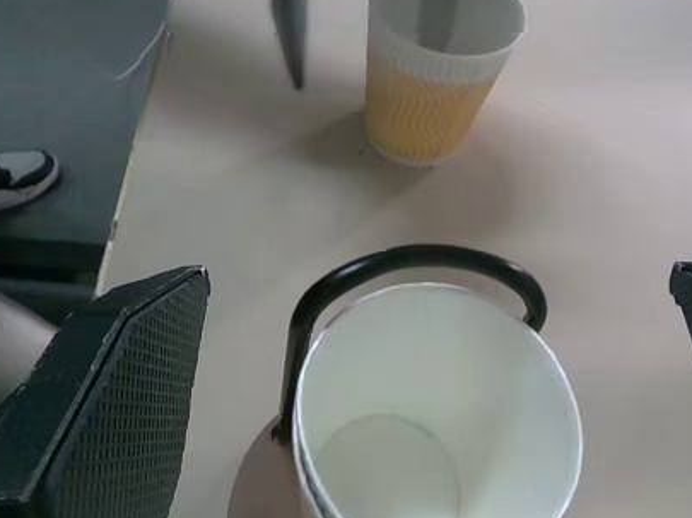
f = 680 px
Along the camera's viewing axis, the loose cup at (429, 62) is 0.280 metres out.
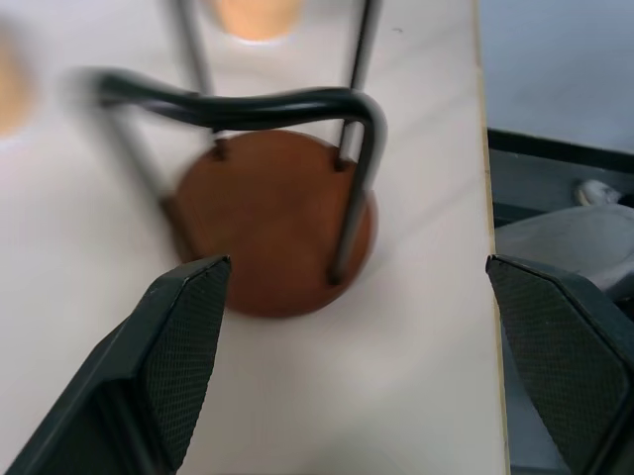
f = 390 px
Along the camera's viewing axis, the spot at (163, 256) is 0.198 metres out.
